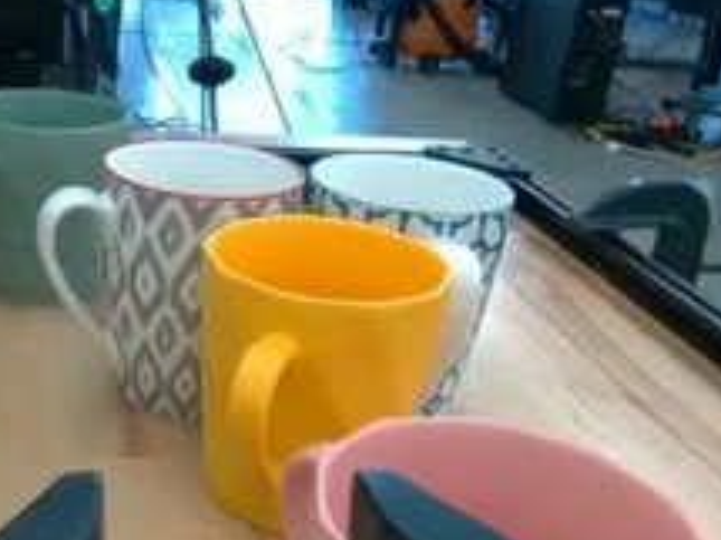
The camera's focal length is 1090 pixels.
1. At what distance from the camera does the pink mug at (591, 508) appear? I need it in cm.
Measured from the camera, the pink mug at (591, 508) is 28.9 centimetres away.
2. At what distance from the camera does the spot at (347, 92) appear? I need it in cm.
Measured from the camera, the spot at (347, 92) is 425.4 centimetres away.
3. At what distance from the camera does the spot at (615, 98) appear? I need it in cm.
Measured from the camera, the spot at (615, 98) is 459.8 centimetres away.
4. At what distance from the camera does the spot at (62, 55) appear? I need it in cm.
Measured from the camera, the spot at (62, 55) is 65.0 centimetres away.
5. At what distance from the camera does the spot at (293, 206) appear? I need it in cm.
Measured from the camera, the spot at (293, 206) is 45.2 centimetres away.
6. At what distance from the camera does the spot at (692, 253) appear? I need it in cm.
Measured from the camera, the spot at (692, 253) is 77.9 centimetres away.
